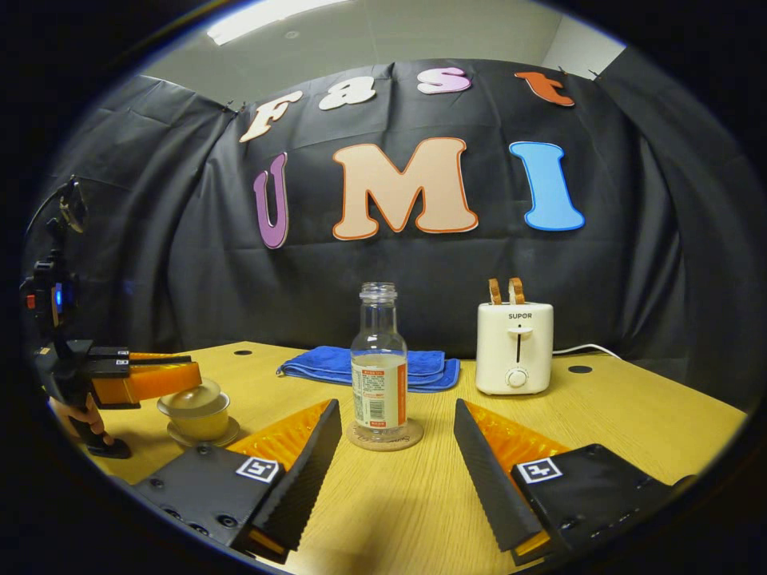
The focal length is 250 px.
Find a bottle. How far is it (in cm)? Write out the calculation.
Position in the image: (379, 346)
Edges: (351, 362), (407, 362)
Size in pixels = 407 − 351 = 56 px
Real size ≈ 5.6 cm
Depth = focal length × real size / size in pixels = 250 × 5.6 / 56 = 25.0 cm
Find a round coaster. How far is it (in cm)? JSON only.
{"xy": [411, 436], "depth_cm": 25.8}
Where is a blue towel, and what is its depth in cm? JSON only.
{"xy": [323, 364], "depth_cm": 49.6}
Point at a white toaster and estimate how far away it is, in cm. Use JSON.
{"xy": [514, 324], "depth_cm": 34.3}
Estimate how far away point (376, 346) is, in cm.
24.2
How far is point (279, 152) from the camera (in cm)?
71.5
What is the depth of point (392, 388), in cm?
23.9
